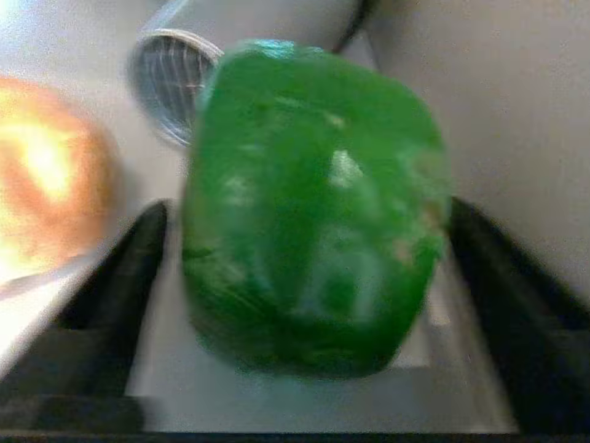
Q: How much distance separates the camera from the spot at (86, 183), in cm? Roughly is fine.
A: About 12 centimetres.
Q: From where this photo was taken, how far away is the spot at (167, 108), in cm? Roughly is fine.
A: About 18 centimetres.
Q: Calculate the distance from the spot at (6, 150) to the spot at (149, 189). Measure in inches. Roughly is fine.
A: About 3 inches.
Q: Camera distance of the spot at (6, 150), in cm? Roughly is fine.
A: About 10 centimetres.
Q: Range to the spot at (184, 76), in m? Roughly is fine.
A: About 0.17 metres.
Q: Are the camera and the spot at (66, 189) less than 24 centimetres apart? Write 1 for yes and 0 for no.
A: 1
